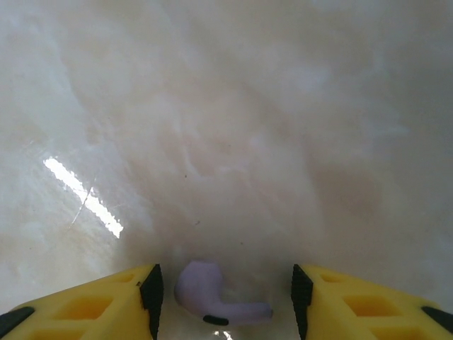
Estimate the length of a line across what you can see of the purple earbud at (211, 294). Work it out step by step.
Physical span ≈ 2.7 cm
Edge pixels: (182, 272), (250, 324)
Apparent span = √((250 − 182)² + (324 − 272)²) = 86 px
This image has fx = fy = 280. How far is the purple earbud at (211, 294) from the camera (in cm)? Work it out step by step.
Distance = focal length × physical span ÷ apparent span = 280 × 2.7 ÷ 86 = 8.8 cm
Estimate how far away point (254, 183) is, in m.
0.09
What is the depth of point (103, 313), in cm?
6.1
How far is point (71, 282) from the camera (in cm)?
9.5
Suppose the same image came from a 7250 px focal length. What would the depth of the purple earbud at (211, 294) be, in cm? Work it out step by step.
Distance = focal length × physical span ÷ apparent span = 7250 × 2.7 ÷ 86 = 227.6 cm
